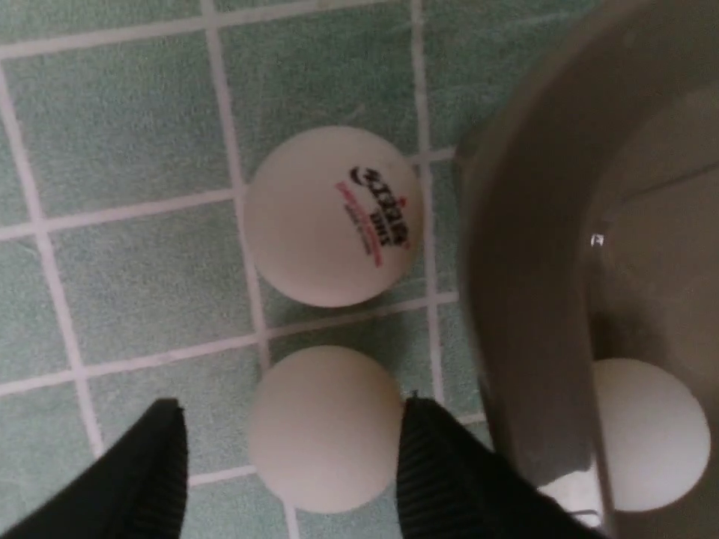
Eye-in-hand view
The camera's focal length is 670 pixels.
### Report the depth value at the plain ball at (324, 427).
The plain ball at (324, 427) sits about 14.9cm away.

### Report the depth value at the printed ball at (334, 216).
The printed ball at (334, 216) sits about 13.1cm away.

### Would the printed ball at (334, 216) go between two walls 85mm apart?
yes

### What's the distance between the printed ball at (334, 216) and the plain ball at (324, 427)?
It comes to 4.9cm.

